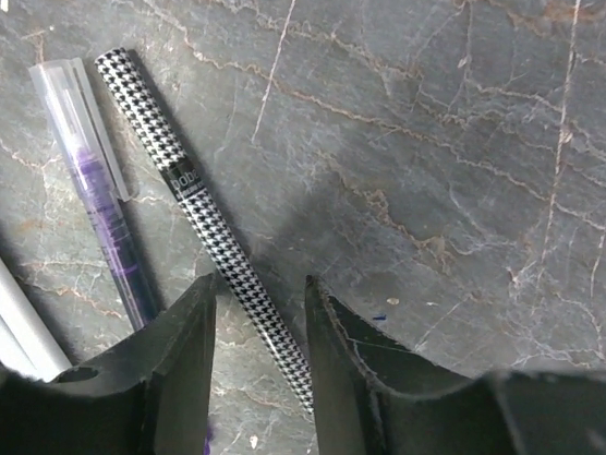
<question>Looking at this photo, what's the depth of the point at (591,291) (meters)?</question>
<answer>Approx. 0.152m</answer>
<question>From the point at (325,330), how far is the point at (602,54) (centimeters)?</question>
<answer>Approx. 10.6cm</answer>
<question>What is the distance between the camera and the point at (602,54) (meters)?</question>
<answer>Approx. 0.132m</answer>
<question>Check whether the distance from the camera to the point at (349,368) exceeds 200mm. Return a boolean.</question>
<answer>False</answer>
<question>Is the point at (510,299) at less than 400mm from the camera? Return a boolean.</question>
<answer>True</answer>
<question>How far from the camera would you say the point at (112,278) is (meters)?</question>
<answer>Approx. 0.154m</answer>
